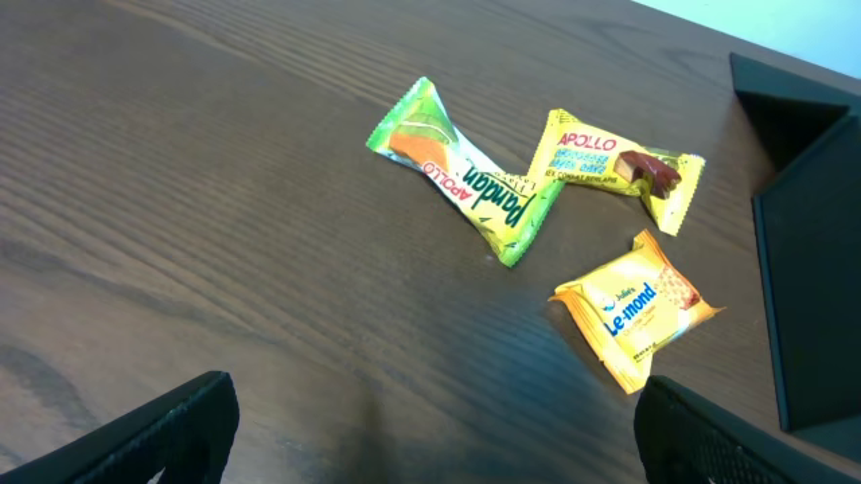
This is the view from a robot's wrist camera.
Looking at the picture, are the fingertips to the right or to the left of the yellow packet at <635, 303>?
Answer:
Left
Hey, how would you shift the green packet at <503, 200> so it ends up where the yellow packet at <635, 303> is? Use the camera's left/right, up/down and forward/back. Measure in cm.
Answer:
6.3 cm to the right, 5.3 cm down, 2.2 cm back
